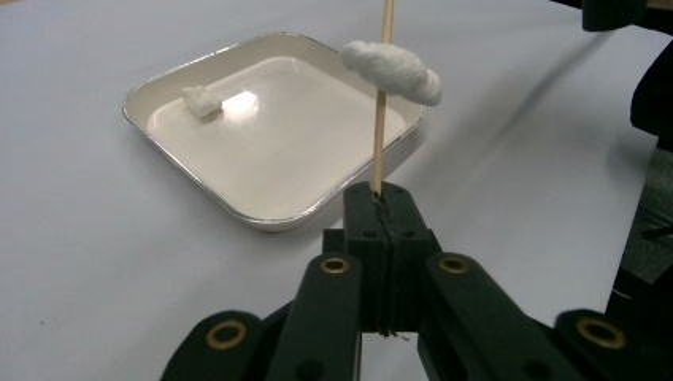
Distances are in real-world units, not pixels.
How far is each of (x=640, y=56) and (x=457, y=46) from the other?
191mm

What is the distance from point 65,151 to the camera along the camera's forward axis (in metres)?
0.201

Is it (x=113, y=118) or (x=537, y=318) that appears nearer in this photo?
(x=537, y=318)

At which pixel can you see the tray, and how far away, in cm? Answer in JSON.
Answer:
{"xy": [270, 159], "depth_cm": 20.6}

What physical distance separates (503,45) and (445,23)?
0.215ft

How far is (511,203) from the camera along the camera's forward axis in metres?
0.201

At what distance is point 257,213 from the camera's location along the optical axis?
181mm

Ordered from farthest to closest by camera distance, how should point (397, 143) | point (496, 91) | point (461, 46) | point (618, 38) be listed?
point (618, 38), point (461, 46), point (496, 91), point (397, 143)

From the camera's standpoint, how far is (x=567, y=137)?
247 millimetres

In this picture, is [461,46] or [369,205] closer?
[369,205]

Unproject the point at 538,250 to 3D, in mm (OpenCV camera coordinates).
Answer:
(108, 32, 181)

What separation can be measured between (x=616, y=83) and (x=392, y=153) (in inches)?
9.52

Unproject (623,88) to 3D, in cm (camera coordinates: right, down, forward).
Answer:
(25.4, -9.0, 30.0)

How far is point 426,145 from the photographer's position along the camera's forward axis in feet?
0.752

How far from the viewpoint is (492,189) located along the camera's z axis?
20.7cm

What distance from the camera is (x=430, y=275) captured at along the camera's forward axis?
0.066m

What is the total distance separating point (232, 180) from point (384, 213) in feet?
0.410

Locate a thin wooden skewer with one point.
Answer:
(380, 135)

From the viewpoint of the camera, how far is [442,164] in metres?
0.219
